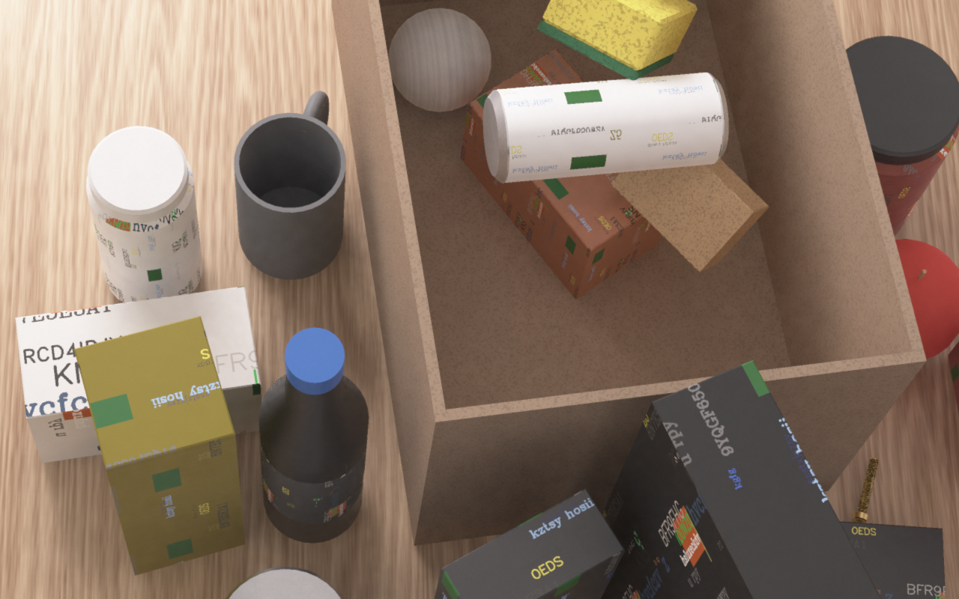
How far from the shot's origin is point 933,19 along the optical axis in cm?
142.4

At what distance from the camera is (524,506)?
1207 millimetres

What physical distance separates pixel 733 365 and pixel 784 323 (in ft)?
0.143

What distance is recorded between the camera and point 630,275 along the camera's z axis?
4.349 ft

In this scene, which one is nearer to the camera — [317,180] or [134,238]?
[134,238]

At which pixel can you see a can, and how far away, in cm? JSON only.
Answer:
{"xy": [604, 127], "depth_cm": 116.1}

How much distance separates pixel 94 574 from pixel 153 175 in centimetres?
24.3

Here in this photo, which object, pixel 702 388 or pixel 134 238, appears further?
pixel 134 238

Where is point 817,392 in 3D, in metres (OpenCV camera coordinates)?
(0.180, 0.050, 1.100)

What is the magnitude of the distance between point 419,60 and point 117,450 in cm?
37.5

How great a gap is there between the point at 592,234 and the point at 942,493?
274mm

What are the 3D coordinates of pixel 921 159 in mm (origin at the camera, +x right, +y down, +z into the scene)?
(263, -84, 1231)

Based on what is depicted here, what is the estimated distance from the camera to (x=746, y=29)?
4.333 ft

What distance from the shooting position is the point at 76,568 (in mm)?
1225

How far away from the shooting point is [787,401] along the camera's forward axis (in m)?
1.105

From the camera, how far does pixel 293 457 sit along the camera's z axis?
1.110 metres

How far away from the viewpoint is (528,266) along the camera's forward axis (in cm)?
132.2

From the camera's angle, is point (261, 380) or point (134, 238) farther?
point (261, 380)

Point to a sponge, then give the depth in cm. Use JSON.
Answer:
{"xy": [620, 31], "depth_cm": 117.4}
